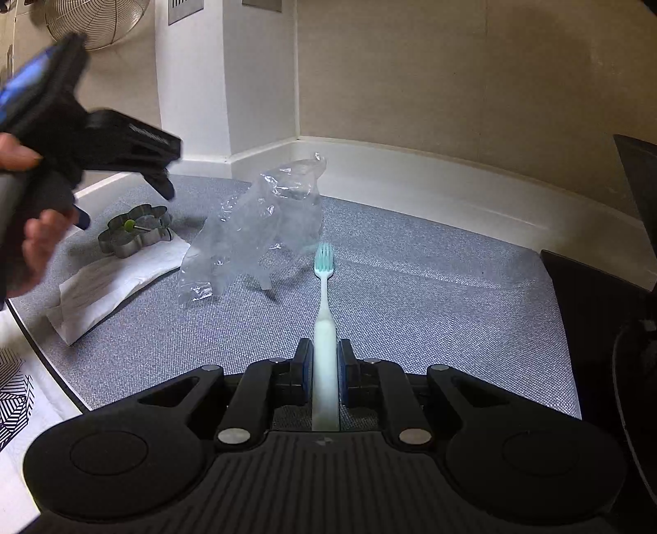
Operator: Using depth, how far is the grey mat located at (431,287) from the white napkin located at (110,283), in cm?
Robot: roughly 26.1 cm
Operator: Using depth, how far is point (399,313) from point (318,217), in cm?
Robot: roughly 12.7 cm
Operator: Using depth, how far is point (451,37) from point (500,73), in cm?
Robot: roughly 7.6 cm
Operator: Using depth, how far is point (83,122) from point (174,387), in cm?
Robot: roughly 19.1 cm
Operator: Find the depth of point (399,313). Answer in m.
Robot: roughly 0.193 m
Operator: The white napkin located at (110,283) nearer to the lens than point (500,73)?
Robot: yes
